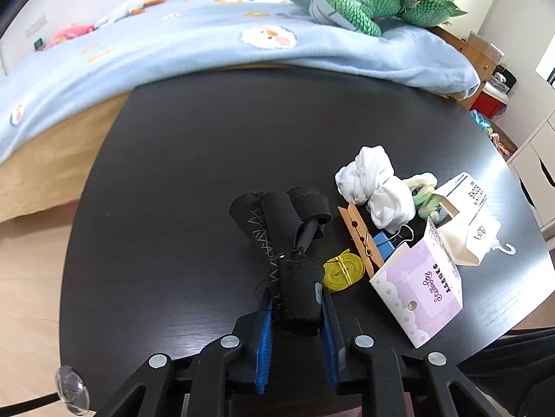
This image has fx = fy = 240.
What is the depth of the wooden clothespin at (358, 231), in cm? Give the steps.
True span: about 4.4 cm
Edge pixels: (347, 207), (374, 265)
Span in the image = sqrt((374 - 347)^2 + (265 - 207)^2) = 64 px
Distance = focal length * true span / span in the image = 240 * 4.4 / 64 = 16.5 cm
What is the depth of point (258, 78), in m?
0.259
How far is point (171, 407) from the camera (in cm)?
5.3
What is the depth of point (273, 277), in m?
0.107
